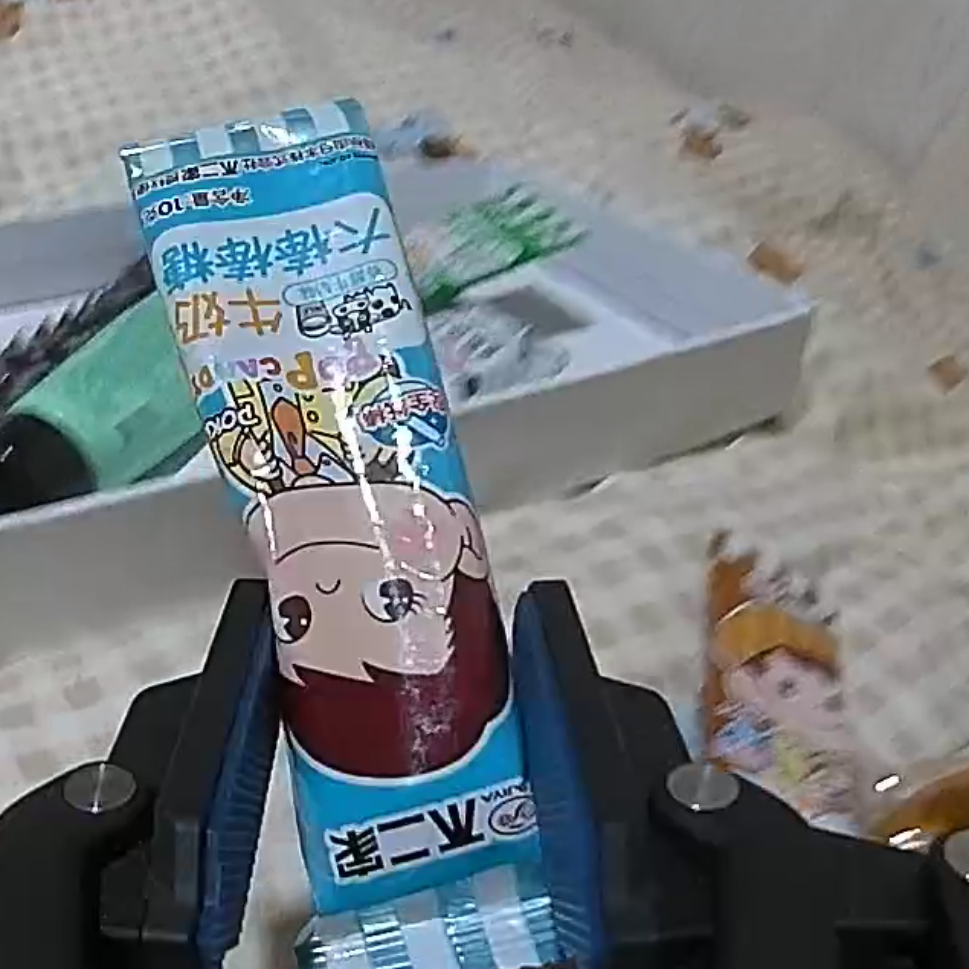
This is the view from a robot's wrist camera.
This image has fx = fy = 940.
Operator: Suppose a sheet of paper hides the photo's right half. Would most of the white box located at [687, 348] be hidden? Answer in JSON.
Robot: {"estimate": "yes"}
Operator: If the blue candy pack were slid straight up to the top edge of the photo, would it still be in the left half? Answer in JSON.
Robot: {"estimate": "yes"}
